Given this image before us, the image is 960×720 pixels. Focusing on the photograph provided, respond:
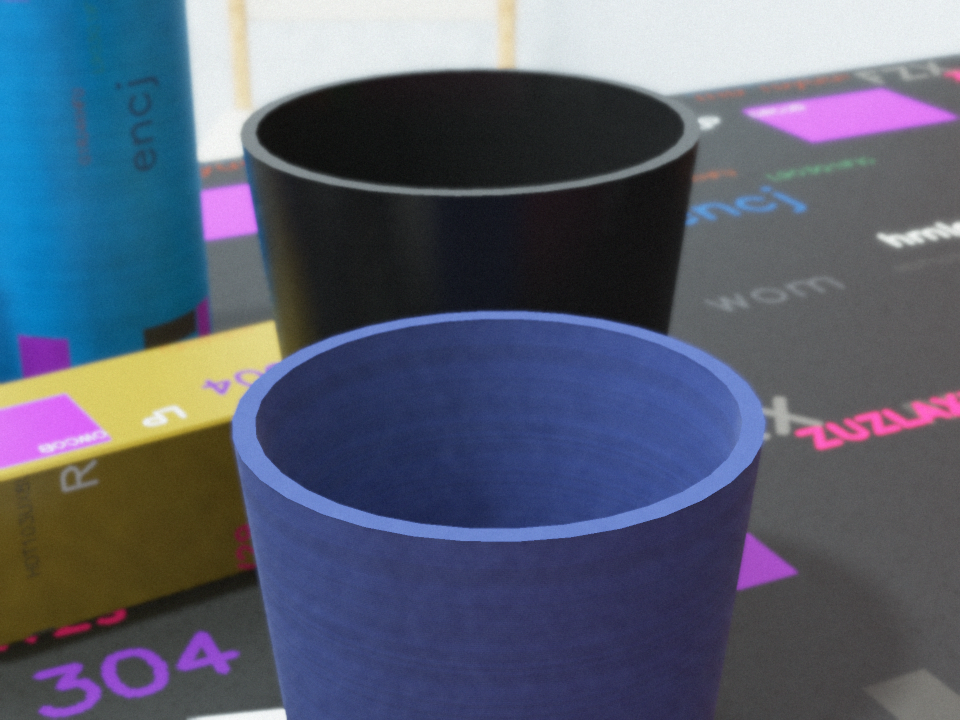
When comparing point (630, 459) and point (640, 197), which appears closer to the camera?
point (630, 459)

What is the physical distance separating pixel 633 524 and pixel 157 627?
195 millimetres

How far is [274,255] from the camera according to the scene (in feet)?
1.022

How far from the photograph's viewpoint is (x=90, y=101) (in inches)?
17.10

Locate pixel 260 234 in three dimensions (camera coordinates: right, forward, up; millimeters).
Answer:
(-40, 317, 23)

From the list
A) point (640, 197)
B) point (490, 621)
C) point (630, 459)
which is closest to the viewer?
point (490, 621)

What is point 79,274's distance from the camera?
1.479 ft

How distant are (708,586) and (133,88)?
26.9cm

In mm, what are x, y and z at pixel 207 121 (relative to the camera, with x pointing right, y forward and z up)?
(-585, 3752, 512)

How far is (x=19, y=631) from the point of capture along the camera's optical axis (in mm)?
365

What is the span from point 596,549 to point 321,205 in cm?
11.2

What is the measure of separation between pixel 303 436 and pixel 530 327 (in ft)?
0.124

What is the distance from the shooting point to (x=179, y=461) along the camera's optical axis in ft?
1.222

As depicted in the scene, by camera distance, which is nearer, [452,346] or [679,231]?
[452,346]

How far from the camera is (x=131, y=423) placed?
14.70 inches

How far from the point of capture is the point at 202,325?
0.483 m

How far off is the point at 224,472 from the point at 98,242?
0.098 meters

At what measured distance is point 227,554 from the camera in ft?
1.271

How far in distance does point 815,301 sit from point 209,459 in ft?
0.761

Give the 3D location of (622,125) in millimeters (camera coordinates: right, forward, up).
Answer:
(28, 347, 47)

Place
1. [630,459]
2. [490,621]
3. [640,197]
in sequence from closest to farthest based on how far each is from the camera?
1. [490,621]
2. [630,459]
3. [640,197]

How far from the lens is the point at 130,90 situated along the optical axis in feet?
1.439
